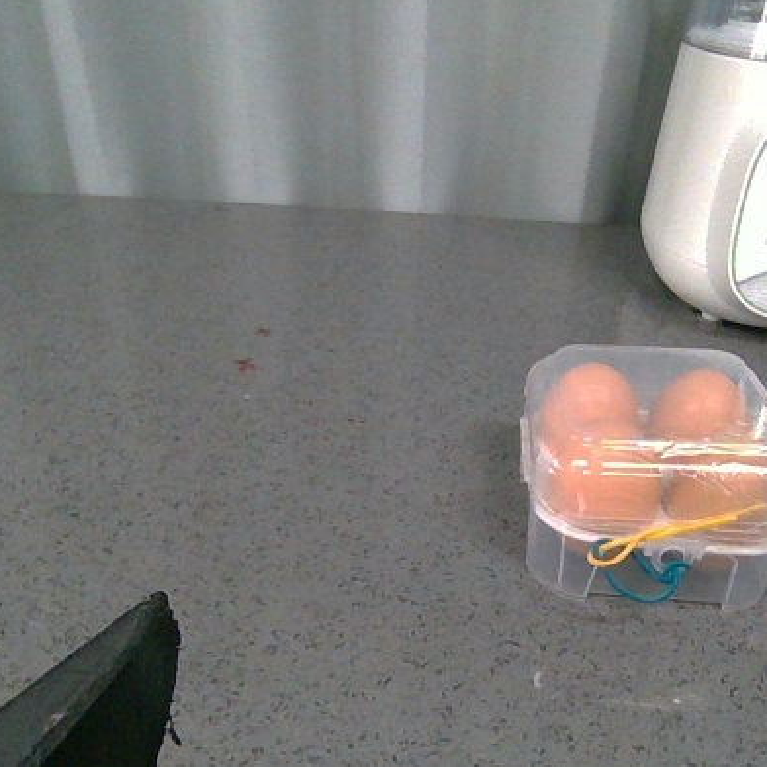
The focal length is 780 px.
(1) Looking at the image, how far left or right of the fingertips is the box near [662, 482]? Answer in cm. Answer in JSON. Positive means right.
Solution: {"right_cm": 7.5}
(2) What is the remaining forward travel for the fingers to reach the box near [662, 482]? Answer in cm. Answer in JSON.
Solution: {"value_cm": 15.7}
